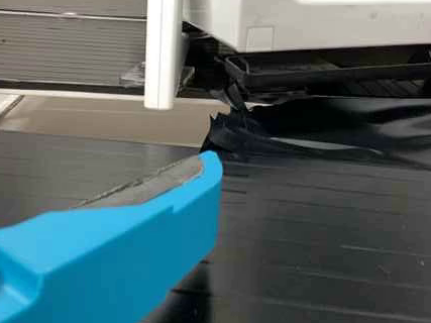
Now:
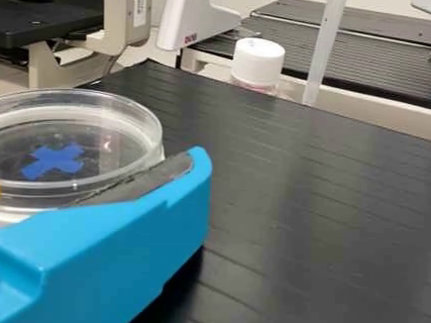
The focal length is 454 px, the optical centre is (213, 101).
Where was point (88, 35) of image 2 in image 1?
out of view
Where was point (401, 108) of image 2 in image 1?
[73, 99]
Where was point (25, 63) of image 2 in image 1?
out of view
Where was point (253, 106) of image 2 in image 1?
out of view
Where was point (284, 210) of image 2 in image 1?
out of view
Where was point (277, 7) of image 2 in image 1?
out of view
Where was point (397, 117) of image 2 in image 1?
[73, 109]
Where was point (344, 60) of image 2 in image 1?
[40, 52]
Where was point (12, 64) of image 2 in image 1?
out of view
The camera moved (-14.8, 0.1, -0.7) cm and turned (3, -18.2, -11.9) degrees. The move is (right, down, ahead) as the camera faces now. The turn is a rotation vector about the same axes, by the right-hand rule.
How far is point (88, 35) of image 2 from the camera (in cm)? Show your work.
Same point in image 1: out of view, so can't triangulate
Depth by eye ≈ 40.1 cm
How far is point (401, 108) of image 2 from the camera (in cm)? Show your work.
Same point in image 1: (73, 99)
Lens distortion: small
Without the rotation = (73, 99) rotated by (-3, 18.2, 11.9) degrees = (221, 109)
Disparity in x = 221 - 401 = -180 px
Pixels from centre = 221 - 213 = 8 px
Depth = (focal length × move right - pixels from centre × move ahead) / disparity = (454 × (-14.8) - 8 × (-0.7)) / (-180) = (-6719.2 - (-5.6)) / (-180) = -6713.6 / (-180) = 37.3 cm
